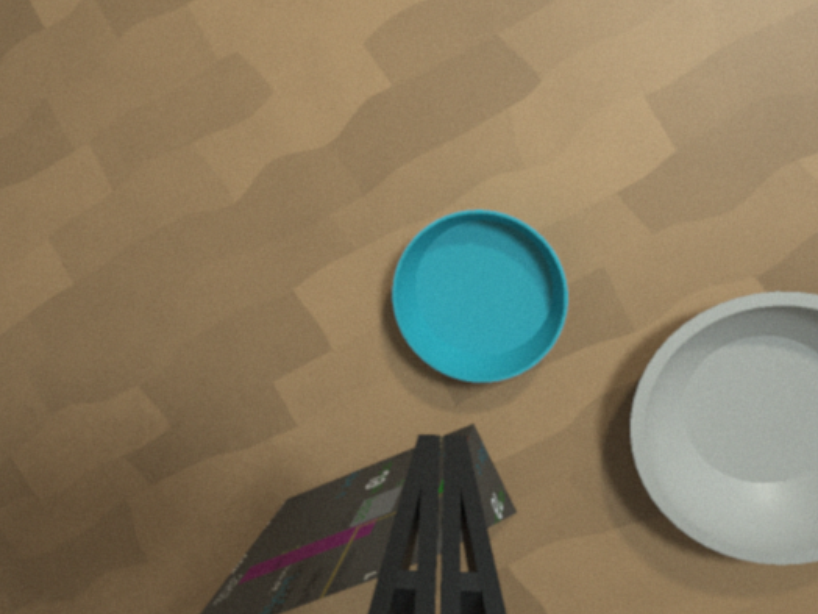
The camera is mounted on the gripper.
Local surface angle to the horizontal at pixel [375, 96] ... 0°
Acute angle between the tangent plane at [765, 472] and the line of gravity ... 90°
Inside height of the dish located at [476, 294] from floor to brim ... 1.5 cm
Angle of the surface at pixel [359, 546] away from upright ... 0°
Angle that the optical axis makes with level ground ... 73°
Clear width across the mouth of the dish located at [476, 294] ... 5.8 cm
